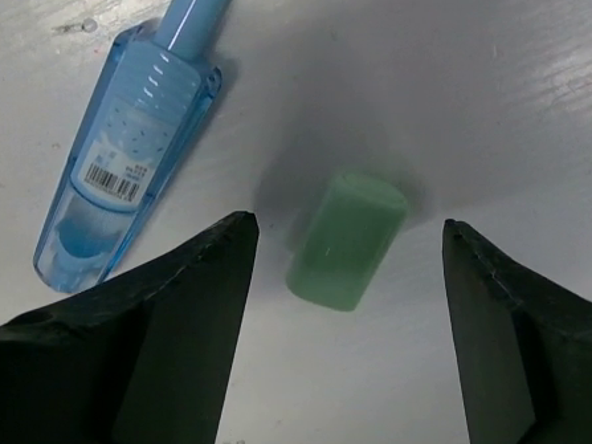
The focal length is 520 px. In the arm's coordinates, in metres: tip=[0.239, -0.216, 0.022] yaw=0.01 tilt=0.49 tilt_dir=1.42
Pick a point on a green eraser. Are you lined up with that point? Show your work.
Green eraser: pixel (359, 218)
Going straight down, the gripper lands at: (345, 228)
Gap right in the picture ≈ 0.004 m
Gap up in the picture ≈ 0.006 m
Picture right, in the arm's axes = (cos(yaw), sin(yaw)) = (cos(0.01), sin(0.01)) = (1.000, 0.010)
Picture up, in the arm's axes = (-sin(yaw), cos(yaw)) = (-0.010, 1.000)
Move = gap right · picture right + gap up · picture up = 0.004 · (1.000, 0.010) + 0.006 · (-0.010, 1.000) = (0.004, 0.006) m
Target = tip + move = (0.239, -0.216) + (0.004, 0.006) = (0.243, -0.210) m
Length of the move = √(0.004² + 0.006²) = 0.007 m
Lined up (within 0.02 m)? 0.007 < 0.02, so yes
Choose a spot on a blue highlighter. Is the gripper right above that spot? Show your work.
Blue highlighter: pixel (156, 92)
Going straight down, the gripper lands at: (345, 228)
Gap right in the picture ≈ -0.046 m
Gap up in the picture ≈ 0.041 m
Picture right, in the arm's axes = (cos(yaw), sin(yaw)) = (cos(0.01), sin(0.01)) = (1.000, 0.010)
Picture up, in the arm's axes = (-sin(yaw), cos(yaw)) = (-0.010, 1.000)
Move = gap right · picture right + gap up · picture up = -0.046 · (1.000, 0.010) + 0.041 · (-0.010, 1.000) = (-0.046, 0.041) m
Target = tip + move = (0.239, -0.216) + (-0.046, 0.041) = (0.193, -0.175) m
Length of the move = √((-0.046)² + 0.041²) = 0.062 m
Lined up (within 0.02 m)? 0.062 ≥ 0.02, so no
